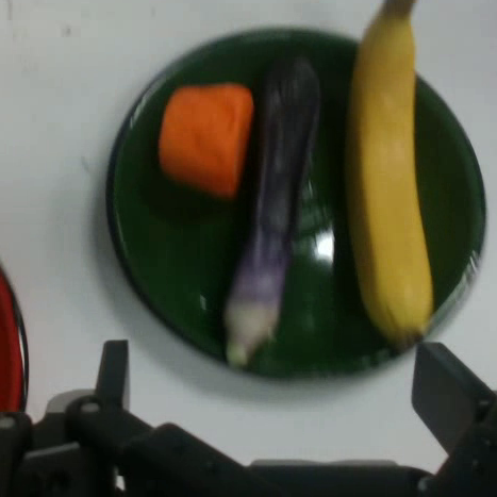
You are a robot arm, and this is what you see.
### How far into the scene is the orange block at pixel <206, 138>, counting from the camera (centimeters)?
Close to 37.1 cm.

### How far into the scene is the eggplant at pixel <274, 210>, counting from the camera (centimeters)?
Close to 35.8 cm.

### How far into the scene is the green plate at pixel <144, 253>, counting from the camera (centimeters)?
Close to 37.9 cm.

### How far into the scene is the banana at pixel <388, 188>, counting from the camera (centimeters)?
Close to 35.5 cm.

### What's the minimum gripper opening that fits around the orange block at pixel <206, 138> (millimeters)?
51 mm or so.

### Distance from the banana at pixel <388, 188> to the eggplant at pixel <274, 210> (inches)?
Around 2.5 in.

